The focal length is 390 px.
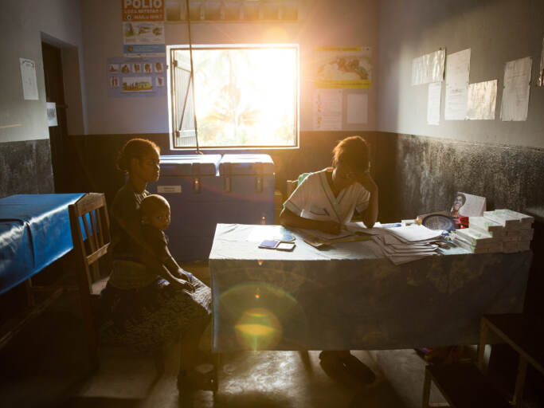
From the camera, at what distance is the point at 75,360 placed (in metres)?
2.37

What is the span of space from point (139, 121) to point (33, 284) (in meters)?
2.10

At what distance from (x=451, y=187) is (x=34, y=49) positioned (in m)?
3.51

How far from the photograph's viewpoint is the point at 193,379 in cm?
199

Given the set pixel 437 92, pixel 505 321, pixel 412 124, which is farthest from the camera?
pixel 412 124

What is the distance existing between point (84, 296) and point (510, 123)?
2.52 meters

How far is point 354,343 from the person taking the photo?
6.26ft

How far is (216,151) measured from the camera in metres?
4.57

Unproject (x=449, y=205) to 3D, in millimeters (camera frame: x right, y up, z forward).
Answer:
(1269, -8, 2828)

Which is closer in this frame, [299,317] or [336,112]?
[299,317]

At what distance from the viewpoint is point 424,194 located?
3293 mm

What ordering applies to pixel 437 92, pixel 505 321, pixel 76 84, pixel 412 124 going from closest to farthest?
pixel 505 321, pixel 437 92, pixel 412 124, pixel 76 84

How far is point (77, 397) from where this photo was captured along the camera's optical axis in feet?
6.67

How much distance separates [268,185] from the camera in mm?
3812

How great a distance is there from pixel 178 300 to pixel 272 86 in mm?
7603

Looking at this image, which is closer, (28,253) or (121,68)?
(28,253)

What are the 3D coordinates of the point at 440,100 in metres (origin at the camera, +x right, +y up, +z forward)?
(1.27, 0.78, 2.98)

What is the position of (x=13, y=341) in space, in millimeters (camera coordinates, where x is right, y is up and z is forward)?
(-1715, -910, 2581)

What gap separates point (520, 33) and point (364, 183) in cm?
112

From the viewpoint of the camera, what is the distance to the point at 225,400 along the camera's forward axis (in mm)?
2005

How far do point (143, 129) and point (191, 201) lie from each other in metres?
1.29

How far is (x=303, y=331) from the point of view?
1.89 metres

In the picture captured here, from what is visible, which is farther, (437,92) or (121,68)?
(121,68)
